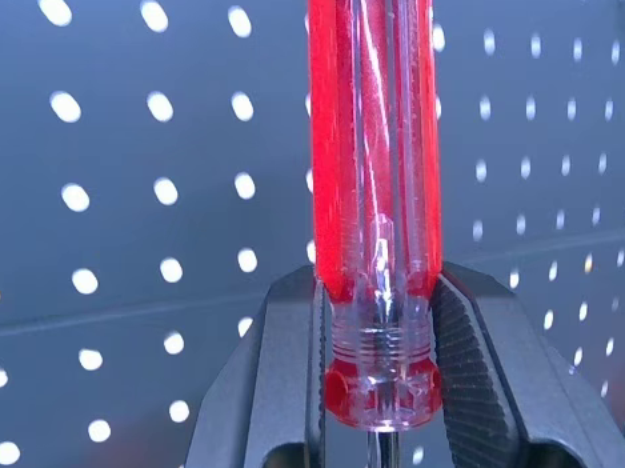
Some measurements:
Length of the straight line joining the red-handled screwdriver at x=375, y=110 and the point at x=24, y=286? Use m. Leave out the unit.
0.116
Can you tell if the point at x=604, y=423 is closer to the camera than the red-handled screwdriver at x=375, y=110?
yep
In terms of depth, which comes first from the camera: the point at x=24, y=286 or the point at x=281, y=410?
point at x=281, y=410
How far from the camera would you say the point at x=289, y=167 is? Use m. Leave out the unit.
0.174
